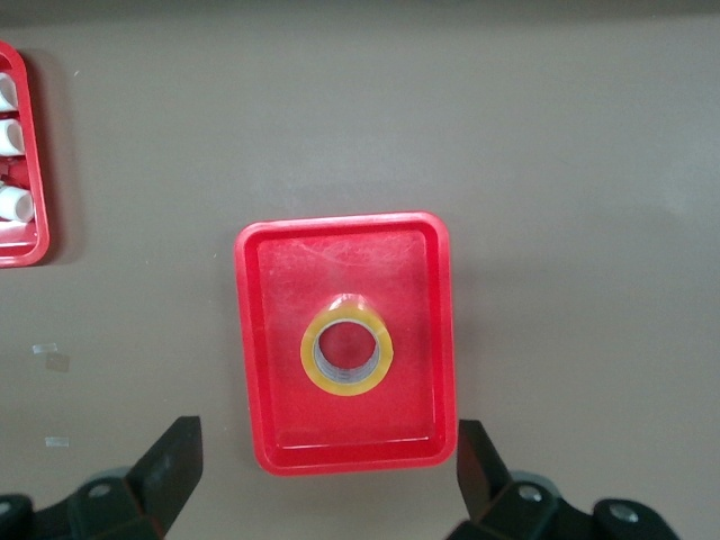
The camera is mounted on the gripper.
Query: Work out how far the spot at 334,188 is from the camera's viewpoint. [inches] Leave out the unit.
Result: 21.9
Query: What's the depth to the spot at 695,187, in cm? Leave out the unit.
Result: 56.2
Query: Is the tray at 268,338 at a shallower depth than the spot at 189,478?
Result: no
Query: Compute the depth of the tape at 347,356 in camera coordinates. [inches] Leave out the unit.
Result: 22.8
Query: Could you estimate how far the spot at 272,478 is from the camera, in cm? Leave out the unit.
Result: 60.1
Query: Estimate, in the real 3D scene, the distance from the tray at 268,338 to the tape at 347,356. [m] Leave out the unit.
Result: 0.107
